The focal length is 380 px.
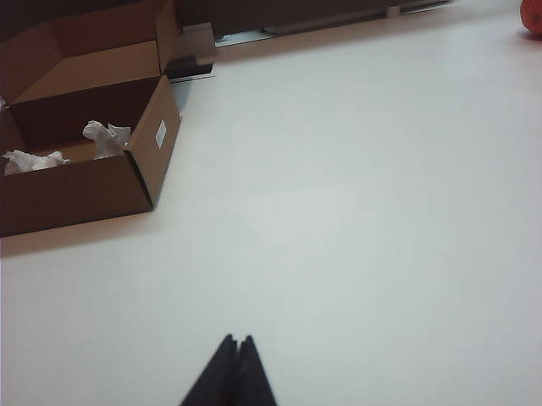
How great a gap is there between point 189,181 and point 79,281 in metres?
0.134

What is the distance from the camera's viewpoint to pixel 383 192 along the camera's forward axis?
31.8 cm

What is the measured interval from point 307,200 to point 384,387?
0.534 ft

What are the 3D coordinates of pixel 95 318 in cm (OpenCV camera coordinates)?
(-12.3, 8.0, 26.4)

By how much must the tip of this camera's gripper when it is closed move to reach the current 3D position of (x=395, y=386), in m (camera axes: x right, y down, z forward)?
(0.070, 0.057, 0.101)

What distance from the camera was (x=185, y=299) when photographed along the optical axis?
26.4cm

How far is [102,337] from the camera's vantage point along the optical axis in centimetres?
25.0

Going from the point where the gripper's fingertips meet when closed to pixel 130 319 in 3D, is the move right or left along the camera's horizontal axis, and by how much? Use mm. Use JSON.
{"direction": "left", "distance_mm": 88}

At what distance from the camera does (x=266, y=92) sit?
52.5cm

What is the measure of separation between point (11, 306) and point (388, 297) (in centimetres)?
27.0

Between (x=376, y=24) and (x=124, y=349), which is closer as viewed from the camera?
(x=124, y=349)

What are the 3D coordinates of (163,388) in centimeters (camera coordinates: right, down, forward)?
(-6.3, 10.4, 21.6)

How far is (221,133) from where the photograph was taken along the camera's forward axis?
0.453 m

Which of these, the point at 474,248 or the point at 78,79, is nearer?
the point at 474,248

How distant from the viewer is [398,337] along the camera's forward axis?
8.55 inches

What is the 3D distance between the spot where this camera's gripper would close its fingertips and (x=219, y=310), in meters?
0.161

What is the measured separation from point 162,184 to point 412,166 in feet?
0.779

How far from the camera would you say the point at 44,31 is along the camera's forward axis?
0.577 m

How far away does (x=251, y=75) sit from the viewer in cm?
58.5

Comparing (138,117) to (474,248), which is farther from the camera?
(138,117)

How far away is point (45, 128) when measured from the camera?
19.19 inches

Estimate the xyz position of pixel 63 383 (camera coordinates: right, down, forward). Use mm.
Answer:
(-125, 108, 228)

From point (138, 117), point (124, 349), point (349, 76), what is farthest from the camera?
point (349, 76)

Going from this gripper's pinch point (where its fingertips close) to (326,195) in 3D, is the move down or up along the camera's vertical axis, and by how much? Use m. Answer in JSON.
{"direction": "up", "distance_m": 0.042}

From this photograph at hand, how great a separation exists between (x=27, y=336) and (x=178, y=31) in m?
0.487

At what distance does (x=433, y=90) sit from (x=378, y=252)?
268mm

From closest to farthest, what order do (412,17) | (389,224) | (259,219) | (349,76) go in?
(389,224), (259,219), (349,76), (412,17)
